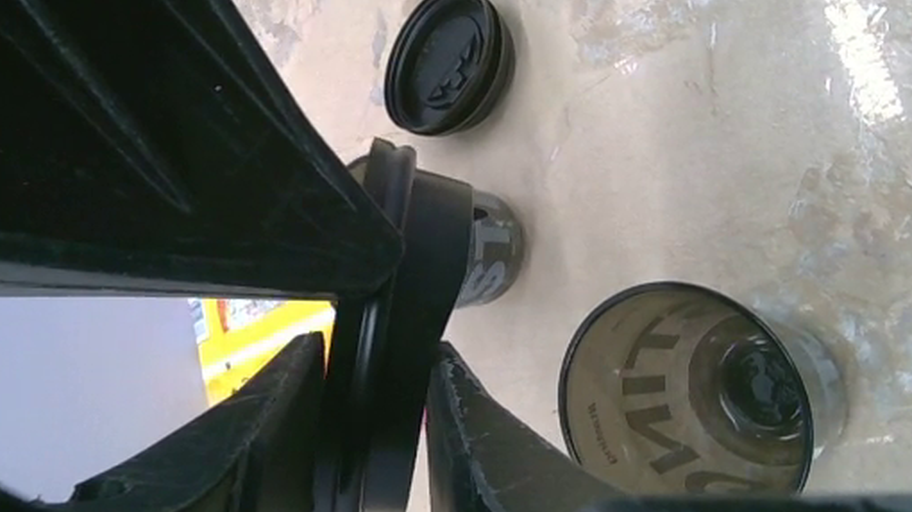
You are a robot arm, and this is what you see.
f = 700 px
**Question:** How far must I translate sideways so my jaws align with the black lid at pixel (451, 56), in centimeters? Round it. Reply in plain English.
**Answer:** Estimate: 3 centimeters to the right.

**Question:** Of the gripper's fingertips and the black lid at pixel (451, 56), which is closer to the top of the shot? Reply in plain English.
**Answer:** The black lid at pixel (451, 56) is closer to the top edge than the gripper's fingertips.

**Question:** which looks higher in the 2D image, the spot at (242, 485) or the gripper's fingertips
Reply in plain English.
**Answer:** The gripper's fingertips are higher in the 2D image.

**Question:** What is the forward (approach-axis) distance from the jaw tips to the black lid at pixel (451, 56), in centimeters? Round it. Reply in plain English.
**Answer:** Something like 29 centimeters.

